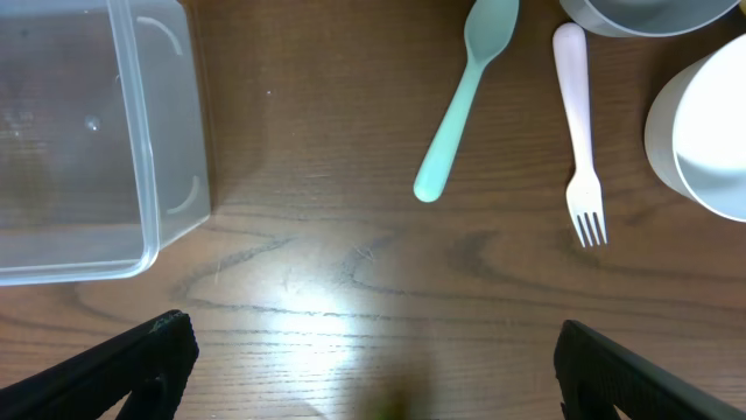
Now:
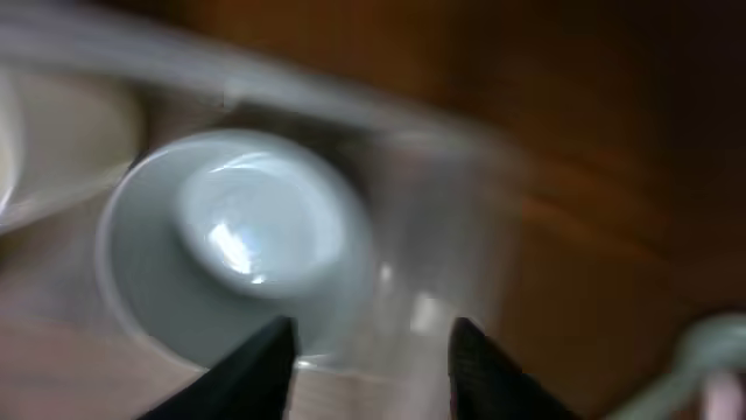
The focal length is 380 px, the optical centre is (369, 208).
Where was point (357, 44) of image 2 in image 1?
out of view
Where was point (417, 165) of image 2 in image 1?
out of view
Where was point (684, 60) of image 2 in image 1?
out of view
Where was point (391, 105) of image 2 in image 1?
out of view
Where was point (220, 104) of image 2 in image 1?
out of view
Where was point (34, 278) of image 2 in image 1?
out of view
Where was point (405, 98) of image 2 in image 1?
out of view
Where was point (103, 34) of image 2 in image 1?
out of view
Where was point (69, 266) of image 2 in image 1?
out of view
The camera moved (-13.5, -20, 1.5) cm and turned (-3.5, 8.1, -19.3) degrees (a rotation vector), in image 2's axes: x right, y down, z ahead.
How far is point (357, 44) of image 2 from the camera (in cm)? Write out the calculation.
Same point in image 1: out of view, so can't triangulate
Estimated depth: about 20.7 cm
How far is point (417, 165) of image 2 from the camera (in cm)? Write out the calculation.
Same point in image 1: out of view, so can't triangulate
Estimated depth: about 22.4 cm
